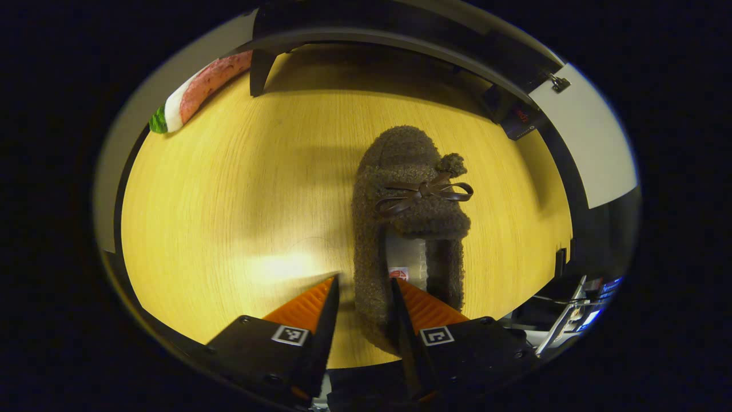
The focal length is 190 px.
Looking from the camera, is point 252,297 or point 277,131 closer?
point 252,297

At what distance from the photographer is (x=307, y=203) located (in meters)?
0.179

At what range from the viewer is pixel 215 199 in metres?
0.162

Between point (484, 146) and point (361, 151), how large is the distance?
0.210m

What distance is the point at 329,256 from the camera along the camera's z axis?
169 mm

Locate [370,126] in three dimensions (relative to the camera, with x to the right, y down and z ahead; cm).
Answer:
(0.7, -11.9, 21.6)

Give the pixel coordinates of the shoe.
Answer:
(409, 228)

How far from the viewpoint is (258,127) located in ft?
0.636

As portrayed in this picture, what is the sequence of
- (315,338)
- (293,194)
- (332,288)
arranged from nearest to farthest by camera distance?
(315,338)
(332,288)
(293,194)

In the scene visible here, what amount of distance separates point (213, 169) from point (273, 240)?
13.9 centimetres

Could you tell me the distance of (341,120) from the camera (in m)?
0.212

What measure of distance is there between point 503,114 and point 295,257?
0.455 metres

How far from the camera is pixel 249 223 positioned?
16.3 cm

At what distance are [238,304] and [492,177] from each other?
384mm

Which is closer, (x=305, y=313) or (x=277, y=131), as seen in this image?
(x=305, y=313)

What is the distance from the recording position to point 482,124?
10.28 inches

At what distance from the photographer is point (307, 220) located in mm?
175

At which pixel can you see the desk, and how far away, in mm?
(228,200), 165 mm

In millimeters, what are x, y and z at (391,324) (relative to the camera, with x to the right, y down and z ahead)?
(18, 91, 101)
